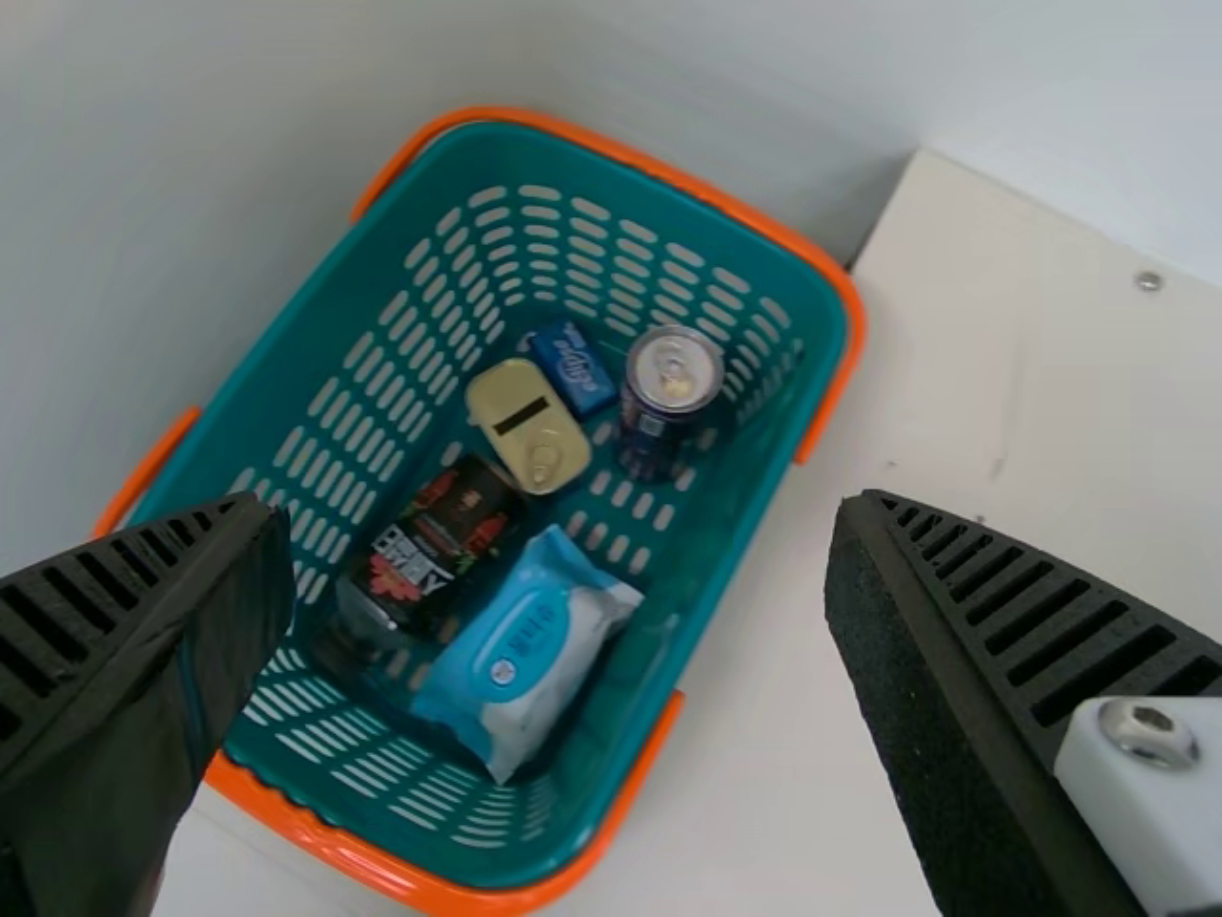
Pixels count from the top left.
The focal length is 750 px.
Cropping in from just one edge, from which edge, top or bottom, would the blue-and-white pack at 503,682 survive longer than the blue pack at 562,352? top
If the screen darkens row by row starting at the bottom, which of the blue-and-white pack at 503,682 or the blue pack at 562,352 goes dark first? the blue-and-white pack
